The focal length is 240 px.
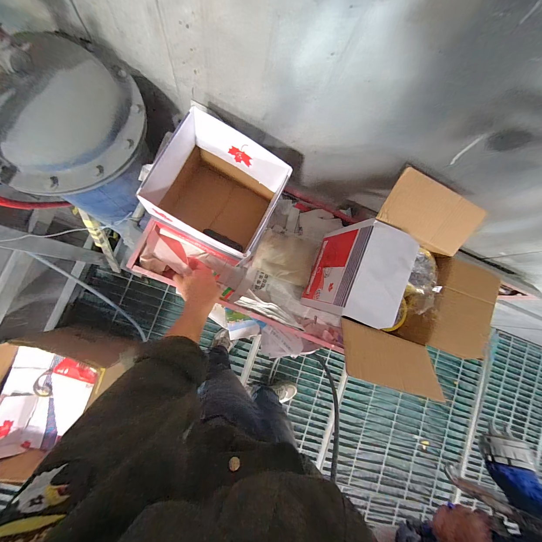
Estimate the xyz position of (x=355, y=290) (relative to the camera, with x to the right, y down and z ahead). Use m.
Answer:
(0.159, 0.037, 0.460)

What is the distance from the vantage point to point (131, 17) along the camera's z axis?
37.4cm

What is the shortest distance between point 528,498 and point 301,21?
0.555 meters

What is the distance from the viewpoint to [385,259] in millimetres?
474

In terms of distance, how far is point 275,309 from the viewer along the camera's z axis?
0.600m

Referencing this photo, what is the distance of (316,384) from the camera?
1.365m

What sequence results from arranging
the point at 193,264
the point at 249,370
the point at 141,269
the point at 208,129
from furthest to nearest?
the point at 249,370 > the point at 193,264 > the point at 141,269 > the point at 208,129

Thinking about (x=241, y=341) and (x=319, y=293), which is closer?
(x=319, y=293)

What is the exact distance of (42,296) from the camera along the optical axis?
100.2 cm

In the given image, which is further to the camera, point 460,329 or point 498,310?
point 498,310

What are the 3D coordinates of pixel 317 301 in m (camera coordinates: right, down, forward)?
(0.104, 0.068, 0.546)

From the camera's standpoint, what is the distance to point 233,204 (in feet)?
2.107

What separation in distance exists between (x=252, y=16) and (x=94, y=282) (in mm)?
1296

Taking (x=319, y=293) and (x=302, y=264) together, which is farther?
(x=302, y=264)

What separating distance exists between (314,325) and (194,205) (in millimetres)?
444

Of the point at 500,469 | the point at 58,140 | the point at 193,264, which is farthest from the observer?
the point at 193,264

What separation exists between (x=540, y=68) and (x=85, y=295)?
1.560m

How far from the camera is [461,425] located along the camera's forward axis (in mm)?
1479

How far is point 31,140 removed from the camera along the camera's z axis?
37.9cm

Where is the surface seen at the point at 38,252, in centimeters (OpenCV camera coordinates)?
(-74.5, -5.9, 78.2)

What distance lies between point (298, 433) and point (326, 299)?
117.1cm

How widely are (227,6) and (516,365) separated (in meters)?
2.218

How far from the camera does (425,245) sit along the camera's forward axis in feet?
1.694
